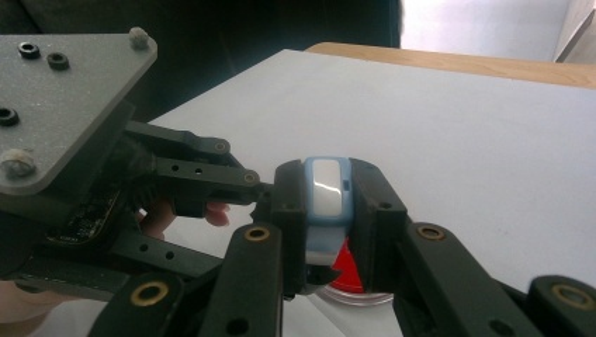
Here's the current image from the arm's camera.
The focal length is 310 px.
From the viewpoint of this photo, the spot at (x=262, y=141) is 360mm away.
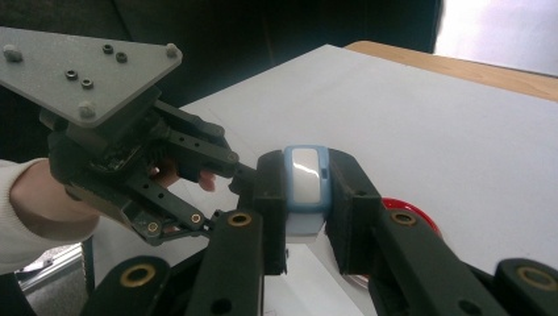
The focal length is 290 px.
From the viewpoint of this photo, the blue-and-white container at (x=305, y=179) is 88mm away.
